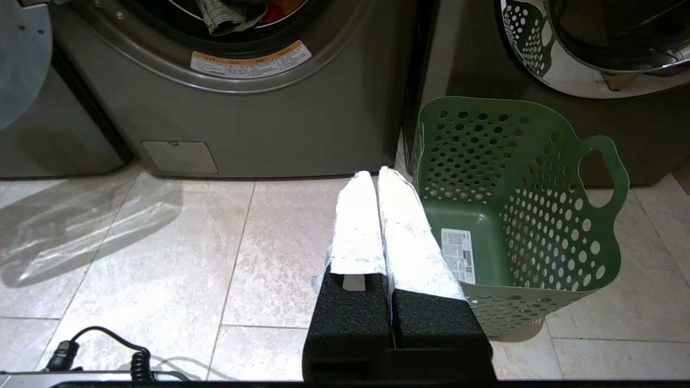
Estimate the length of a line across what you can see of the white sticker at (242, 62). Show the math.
Physical size ≈ 24.2 cm
Opposite edges: (191, 68), (311, 55)
Apparent size = sqrt((311 - 191)^2 + (68 - 55)^2) = 121 px
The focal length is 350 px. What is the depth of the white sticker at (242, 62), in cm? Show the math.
Distance = focal length * physical size / apparent size = 350 * 24.2 / 121 = 70.0 cm
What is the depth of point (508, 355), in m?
0.672
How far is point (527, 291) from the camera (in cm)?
44.9
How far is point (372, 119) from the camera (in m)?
0.786
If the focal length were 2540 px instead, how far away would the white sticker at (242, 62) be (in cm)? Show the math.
Distance = focal length * physical size / apparent size = 2540 * 24.2 / 121 = 508.0 cm
